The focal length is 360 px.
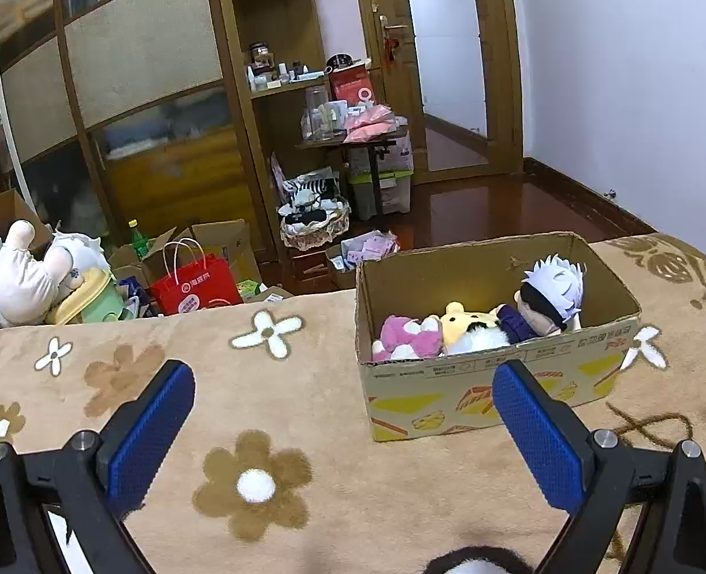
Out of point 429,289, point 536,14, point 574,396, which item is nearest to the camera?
point 574,396

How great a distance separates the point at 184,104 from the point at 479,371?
4.587 ft

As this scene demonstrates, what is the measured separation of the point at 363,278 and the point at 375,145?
3.354 ft

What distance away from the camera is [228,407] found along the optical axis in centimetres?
35.4

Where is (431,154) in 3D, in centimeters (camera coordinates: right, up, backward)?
(46.4, 76.7, -194.2)

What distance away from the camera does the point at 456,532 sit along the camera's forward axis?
21.9 cm

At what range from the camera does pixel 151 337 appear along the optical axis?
46.8 centimetres

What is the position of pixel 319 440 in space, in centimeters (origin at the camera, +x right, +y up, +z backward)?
(-3.1, -14.4, -31.0)

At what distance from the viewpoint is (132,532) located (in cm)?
22.5

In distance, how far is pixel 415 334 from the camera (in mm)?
331

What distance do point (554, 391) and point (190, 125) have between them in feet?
4.660

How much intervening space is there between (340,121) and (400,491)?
120.7cm

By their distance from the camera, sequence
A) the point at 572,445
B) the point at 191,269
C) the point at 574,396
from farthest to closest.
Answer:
the point at 191,269, the point at 574,396, the point at 572,445

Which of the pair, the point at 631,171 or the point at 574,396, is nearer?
the point at 574,396

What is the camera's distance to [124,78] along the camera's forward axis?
95.3 cm

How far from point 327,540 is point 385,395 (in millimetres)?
130

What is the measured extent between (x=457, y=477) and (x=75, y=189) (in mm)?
1790

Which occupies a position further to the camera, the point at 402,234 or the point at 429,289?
the point at 402,234

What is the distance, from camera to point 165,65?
964mm

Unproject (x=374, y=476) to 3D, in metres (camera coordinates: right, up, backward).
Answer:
(0.019, -0.162, -0.274)

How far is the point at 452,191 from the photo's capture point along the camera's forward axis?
6.188ft

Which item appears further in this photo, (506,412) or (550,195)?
(550,195)

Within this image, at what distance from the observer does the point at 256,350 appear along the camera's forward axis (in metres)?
0.424
